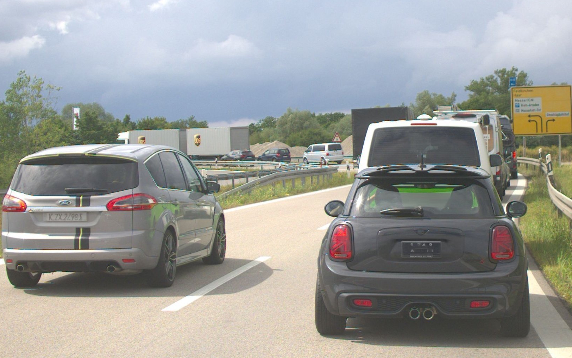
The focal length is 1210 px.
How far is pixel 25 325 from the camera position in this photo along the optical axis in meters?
10.7

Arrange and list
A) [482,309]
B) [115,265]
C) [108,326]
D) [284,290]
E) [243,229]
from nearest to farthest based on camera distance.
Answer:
[482,309] < [108,326] < [115,265] < [284,290] < [243,229]

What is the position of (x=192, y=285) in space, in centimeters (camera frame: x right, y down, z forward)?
(-109, 122, 1395)

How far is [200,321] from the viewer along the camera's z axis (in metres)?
11.0

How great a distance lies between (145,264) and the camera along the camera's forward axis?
1254cm

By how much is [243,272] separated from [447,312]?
6.28 m

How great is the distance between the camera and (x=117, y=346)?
9510mm

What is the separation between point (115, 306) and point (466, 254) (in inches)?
168

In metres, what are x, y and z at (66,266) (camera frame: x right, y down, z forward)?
(-2.22, 0.87, 12.20)

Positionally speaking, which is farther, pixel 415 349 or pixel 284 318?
pixel 284 318

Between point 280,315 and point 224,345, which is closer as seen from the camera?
point 224,345

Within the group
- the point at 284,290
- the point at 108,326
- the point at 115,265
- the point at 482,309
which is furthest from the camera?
the point at 284,290

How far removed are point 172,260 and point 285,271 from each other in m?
2.51

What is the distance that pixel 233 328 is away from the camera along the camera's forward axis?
10.5 m

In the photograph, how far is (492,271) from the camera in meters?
9.21

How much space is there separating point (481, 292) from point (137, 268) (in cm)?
442

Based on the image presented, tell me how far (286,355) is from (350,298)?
0.67m

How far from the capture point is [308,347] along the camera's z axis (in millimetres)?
9478

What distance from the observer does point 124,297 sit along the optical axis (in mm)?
12773

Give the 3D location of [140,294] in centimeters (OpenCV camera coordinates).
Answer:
(-158, 124, 1309)

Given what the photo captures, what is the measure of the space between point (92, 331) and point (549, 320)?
4.11 metres

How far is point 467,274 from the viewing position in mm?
9302

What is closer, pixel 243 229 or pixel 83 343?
pixel 83 343
